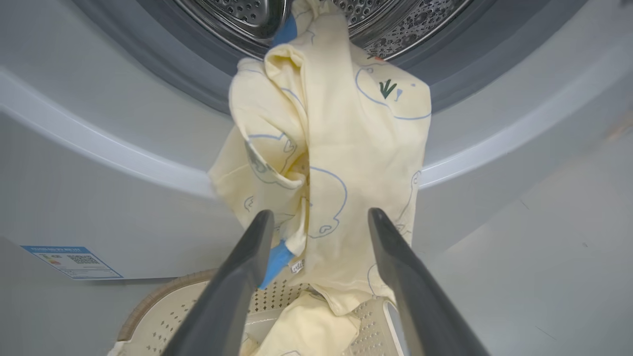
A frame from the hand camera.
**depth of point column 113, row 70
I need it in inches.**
5.0 in, roughly.

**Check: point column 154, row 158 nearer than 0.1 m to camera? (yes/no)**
No.

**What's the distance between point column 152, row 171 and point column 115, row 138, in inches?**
About 1.3 in.

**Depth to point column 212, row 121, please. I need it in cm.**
It's 17.0 cm away.

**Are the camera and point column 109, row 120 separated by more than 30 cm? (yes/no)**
No.

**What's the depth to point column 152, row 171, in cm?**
That's 17.6 cm.

